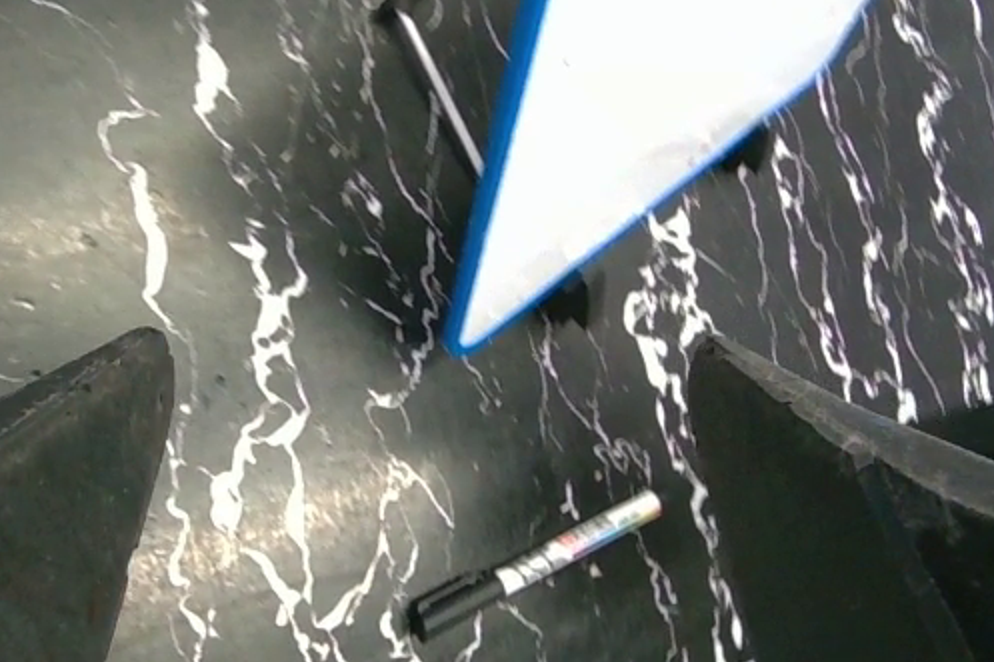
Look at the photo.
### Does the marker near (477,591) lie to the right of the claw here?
Yes

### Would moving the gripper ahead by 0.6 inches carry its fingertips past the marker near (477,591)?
No

